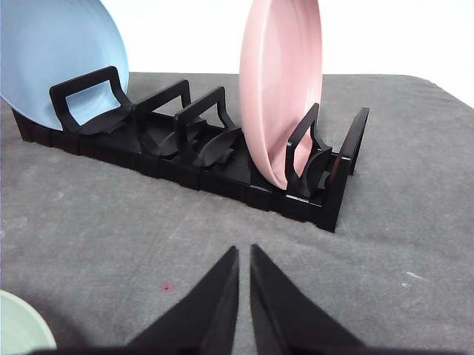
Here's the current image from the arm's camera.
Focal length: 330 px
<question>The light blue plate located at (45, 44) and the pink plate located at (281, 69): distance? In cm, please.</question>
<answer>The light blue plate located at (45, 44) and the pink plate located at (281, 69) sit about 29.5 centimeters from each other.</answer>
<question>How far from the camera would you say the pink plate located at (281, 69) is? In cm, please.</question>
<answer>The photo places the pink plate located at (281, 69) at a depth of 33.6 centimeters.</answer>
